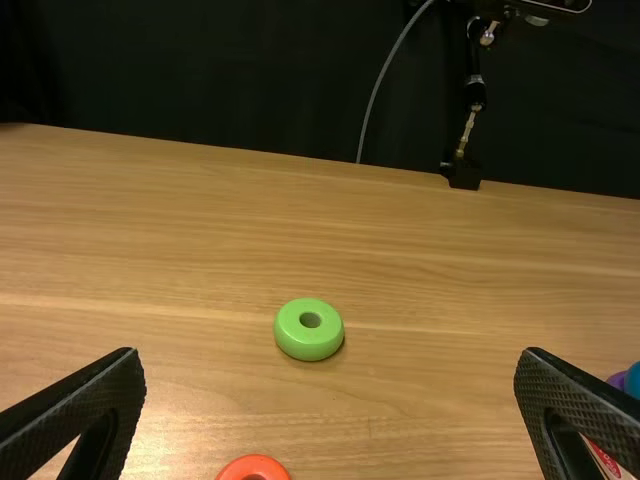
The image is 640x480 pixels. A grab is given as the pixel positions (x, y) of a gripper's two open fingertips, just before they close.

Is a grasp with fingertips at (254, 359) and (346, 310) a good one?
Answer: Yes

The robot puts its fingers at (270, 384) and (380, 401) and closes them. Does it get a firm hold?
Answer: No

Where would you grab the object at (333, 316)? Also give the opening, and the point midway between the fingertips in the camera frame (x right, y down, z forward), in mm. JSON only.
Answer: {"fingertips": [[259, 326], [355, 344]], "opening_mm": 74, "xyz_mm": [-12, 74, 296]}

